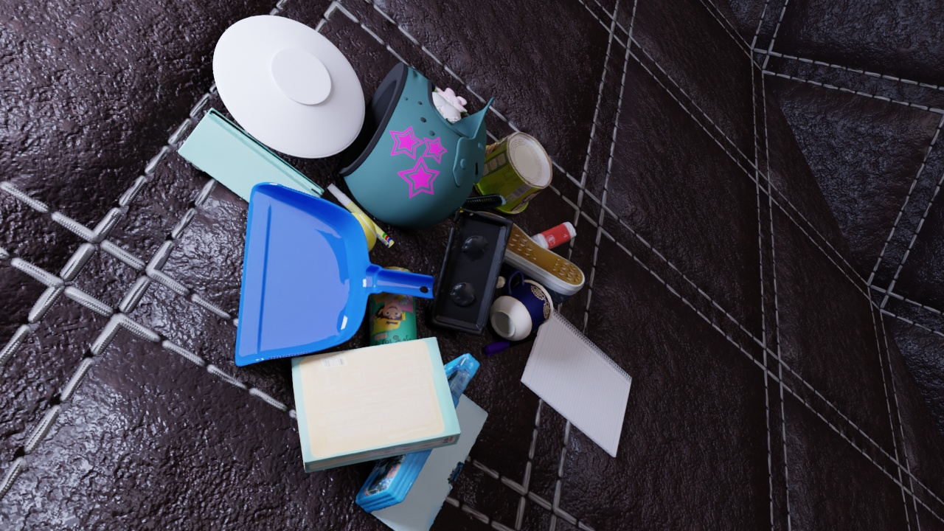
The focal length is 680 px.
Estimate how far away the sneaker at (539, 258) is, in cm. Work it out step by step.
Edges: (508, 237), (582, 288)
Real size across the view ≈ 15.9 cm
Apparent size = sqrt((582 - 508)^2 + (288 - 237)^2) = 90 px
Depth = focal length * real size / apparent size = 680 * 15.9 / 90 = 120.1 cm
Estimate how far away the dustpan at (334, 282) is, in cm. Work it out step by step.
Edges: (241, 278), (434, 278)
Real size across the view ≈ 26.2 cm
Apparent size = 434 - 241 = 193 px
Depth = focal length * real size / apparent size = 680 * 26.2 / 193 = 92.3 cm
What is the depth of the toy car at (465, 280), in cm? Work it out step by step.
Edges: (485, 211), (454, 330)
Real size across the view ≈ 19.5 cm
Apparent size = sqrt((485 - 454)^2 + (330 - 211)^2) = 123 px
Depth = focal length * real size / apparent size = 680 * 19.5 / 123 = 107.8 cm
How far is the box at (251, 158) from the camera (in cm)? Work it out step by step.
Edges: (205, 114), (319, 196)
Real size across the view ≈ 20.0 cm
Apparent size = sqrt((319 - 205)^2 + (196 - 114)^2) = 140 px
Depth = focal length * real size / apparent size = 680 * 20.0 / 140 = 97.1 cm
